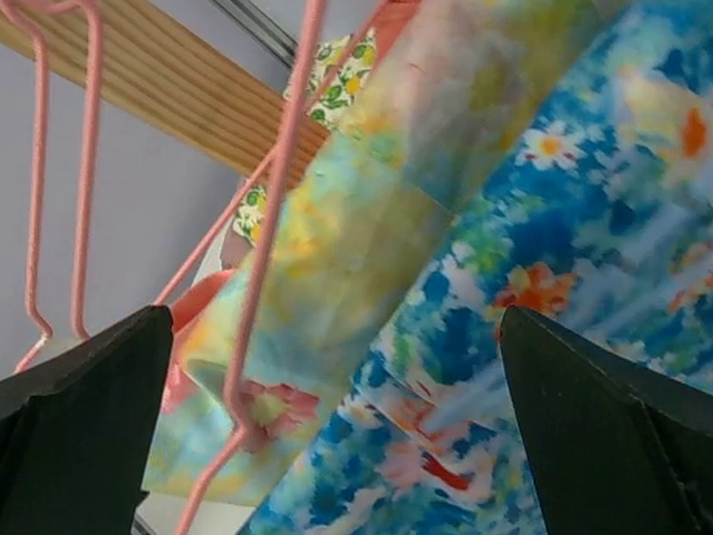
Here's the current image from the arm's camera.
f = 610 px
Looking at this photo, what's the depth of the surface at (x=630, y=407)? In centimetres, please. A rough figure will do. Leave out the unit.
9
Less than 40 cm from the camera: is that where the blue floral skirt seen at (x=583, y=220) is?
Yes.
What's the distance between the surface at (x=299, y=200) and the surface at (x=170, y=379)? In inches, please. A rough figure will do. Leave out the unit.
4
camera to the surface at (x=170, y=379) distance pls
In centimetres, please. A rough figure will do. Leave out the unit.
28
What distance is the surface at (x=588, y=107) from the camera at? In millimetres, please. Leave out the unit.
196
